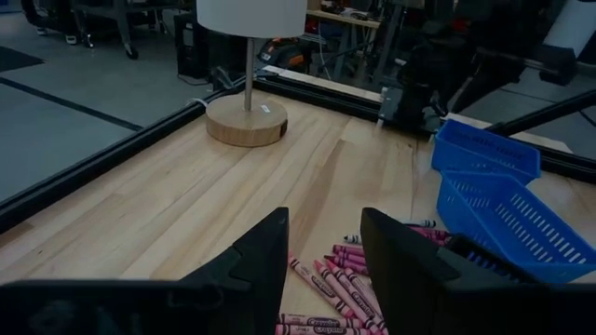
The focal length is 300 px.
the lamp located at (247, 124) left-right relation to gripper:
left
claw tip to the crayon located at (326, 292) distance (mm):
206
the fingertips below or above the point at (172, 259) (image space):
above
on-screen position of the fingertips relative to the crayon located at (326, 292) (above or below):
above
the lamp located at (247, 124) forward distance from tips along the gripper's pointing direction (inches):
15.3
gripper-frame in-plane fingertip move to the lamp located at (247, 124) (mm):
97 to the left / 42 down
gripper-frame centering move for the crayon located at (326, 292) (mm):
15 to the right / 154 down
